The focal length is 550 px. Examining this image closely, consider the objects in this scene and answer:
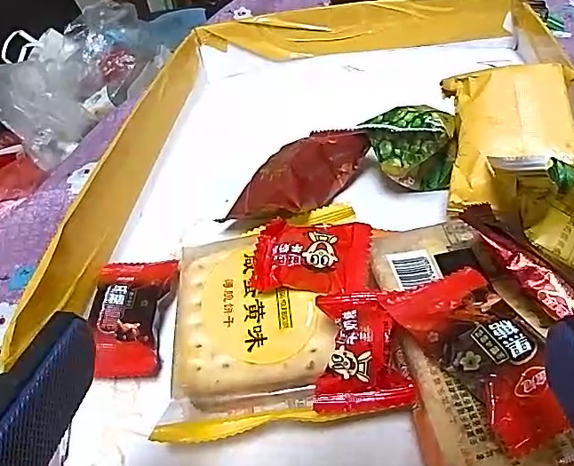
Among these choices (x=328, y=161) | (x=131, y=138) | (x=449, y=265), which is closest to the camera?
(x=449, y=265)

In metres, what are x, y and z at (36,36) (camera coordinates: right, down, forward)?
(-0.633, -0.467, 1.194)

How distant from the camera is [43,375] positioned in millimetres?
89

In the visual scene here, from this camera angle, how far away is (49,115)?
941mm

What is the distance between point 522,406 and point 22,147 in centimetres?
93.9

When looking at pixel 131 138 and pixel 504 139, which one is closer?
pixel 504 139

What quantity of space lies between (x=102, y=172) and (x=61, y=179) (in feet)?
0.28

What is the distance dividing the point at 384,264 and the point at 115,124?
0.26m

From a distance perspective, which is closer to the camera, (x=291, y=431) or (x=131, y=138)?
(x=291, y=431)

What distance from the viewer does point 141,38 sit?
1.09 meters

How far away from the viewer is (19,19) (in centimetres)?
115.4

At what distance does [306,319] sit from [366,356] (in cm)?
3.6

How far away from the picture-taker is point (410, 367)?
0.16 m

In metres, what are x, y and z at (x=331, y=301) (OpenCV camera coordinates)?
(0.014, 0.021, 0.169)

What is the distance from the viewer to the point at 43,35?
1.15 m

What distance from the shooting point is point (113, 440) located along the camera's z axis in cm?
18.2

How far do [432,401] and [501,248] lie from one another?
5.3 cm

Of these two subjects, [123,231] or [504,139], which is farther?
[123,231]

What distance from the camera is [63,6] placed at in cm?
128.1

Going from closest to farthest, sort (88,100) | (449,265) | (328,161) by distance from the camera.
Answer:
(449,265) < (328,161) < (88,100)

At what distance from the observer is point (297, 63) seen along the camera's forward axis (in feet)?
1.22

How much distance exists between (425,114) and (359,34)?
15.0cm

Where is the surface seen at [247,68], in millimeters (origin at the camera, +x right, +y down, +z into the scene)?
(-29, -117, 377)
